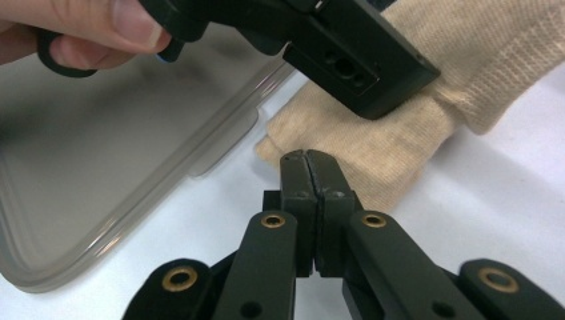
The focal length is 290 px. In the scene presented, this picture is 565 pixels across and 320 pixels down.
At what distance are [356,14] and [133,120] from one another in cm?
13.3

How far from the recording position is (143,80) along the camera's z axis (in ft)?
0.551

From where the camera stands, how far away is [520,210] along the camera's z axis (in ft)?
0.319

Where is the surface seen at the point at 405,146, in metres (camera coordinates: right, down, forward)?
(0.041, -0.005, 0.095)

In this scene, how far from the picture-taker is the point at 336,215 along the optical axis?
0.229 feet

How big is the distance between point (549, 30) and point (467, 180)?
0.052 metres

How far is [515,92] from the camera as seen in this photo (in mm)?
80

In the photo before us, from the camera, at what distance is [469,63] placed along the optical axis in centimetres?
8.2

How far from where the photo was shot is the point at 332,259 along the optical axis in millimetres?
73

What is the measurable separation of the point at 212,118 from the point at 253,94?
2.4 centimetres

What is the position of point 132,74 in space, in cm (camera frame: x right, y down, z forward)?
(-8.9, -5.2, 17.3)

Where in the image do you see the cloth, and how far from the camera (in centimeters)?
[400,146], 9.6 centimeters

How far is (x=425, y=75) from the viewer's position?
78mm

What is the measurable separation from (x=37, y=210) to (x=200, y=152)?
0.094 metres

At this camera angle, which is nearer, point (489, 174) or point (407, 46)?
point (407, 46)

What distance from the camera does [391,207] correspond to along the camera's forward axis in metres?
0.105

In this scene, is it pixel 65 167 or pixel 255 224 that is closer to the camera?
pixel 255 224

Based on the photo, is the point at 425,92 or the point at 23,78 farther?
the point at 23,78
